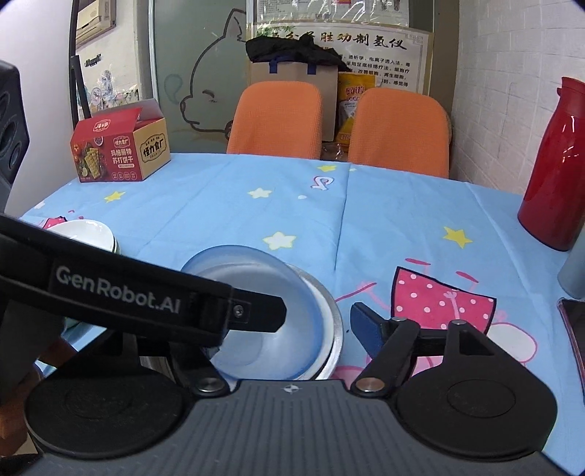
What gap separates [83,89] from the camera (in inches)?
21.70

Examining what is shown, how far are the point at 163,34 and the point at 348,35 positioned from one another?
115.4cm

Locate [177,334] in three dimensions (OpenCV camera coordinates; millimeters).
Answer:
(-32, 27, 69)

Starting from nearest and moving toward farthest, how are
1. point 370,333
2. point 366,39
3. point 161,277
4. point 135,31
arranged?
point 161,277, point 370,333, point 366,39, point 135,31

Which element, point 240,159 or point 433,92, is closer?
point 240,159

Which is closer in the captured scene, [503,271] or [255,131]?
[503,271]

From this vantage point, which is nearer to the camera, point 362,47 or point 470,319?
point 470,319

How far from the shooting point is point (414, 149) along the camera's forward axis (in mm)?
856

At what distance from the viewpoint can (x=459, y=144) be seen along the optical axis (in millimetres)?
1008

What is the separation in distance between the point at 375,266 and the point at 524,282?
21.1 centimetres

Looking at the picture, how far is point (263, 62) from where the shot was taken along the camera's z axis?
107.0 cm

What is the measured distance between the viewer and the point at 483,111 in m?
0.74

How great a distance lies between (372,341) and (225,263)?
0.325 feet

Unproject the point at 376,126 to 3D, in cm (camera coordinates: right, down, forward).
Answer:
(29.6, -39.2, 86.7)

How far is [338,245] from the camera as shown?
0.32m

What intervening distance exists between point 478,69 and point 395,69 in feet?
1.50

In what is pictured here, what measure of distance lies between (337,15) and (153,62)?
1196 millimetres

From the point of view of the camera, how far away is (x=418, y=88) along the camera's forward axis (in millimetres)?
1116

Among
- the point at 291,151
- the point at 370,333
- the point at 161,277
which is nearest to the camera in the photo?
the point at 161,277

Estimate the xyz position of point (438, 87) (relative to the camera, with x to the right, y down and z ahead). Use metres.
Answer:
(0.734, -0.758, 1.068)

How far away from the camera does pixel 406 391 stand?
0.168ft

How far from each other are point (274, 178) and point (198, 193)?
0.443ft

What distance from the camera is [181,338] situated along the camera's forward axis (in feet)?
0.23
